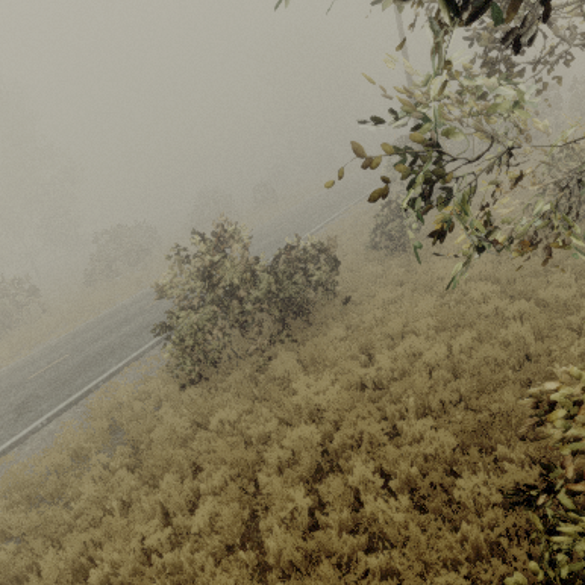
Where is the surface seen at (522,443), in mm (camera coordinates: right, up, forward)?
(3054, -2029, 6469)

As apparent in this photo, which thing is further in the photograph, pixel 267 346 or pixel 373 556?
pixel 267 346

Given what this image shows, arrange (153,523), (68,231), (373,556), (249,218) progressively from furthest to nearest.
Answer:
(68,231) → (249,218) → (153,523) → (373,556)

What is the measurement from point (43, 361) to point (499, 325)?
15.3m

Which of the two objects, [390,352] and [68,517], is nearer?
[68,517]

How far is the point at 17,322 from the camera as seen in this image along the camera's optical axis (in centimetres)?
2656

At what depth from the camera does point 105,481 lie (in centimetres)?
855

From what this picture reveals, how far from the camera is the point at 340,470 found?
7430 millimetres

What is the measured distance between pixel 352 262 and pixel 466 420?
10.1 meters

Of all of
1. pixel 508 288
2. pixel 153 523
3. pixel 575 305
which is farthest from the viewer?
pixel 508 288

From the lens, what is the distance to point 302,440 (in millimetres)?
7789

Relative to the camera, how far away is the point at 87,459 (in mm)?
9774

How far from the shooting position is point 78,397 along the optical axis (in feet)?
42.8

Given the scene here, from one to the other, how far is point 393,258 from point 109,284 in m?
18.6

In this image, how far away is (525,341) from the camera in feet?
29.7

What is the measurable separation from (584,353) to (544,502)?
463 cm

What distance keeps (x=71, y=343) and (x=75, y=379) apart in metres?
4.75

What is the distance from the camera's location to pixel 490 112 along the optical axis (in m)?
4.57

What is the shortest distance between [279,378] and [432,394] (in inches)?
150

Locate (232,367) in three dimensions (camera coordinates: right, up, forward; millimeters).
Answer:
(-1413, -1788, 11227)
